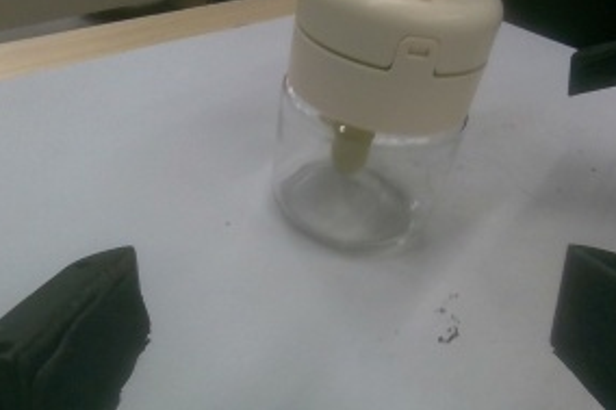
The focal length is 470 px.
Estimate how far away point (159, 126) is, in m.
0.284
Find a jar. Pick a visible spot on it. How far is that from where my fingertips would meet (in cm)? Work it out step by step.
Where the fingertips would meet: at (344, 263), depth ≈ 11.2 cm
Jar: at (391, 37), depth ≈ 15.7 cm
Ahead = object depth - fingertip depth = 15.7 - 11.2 = 4.5 cm
Right of the fingertips ≈ 2.0 cm
Down from the fingertips ≈ -7.3 cm
Straight-line distance = sqrt(ahead^2 + right^2 + down^2) = sqrt(4.5^2 + 2.0^2 + (-7.3)^2) = 8.8 cm
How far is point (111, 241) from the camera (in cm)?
21.3
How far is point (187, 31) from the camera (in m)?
0.443
